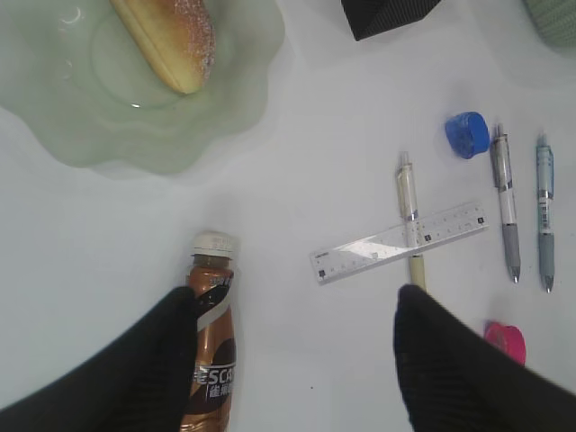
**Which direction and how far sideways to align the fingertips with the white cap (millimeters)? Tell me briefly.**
Around 63 millimeters left.

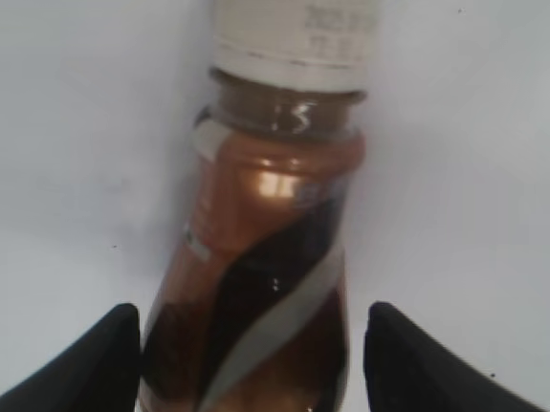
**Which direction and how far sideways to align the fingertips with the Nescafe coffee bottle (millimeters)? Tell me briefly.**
Around 2 millimeters left.

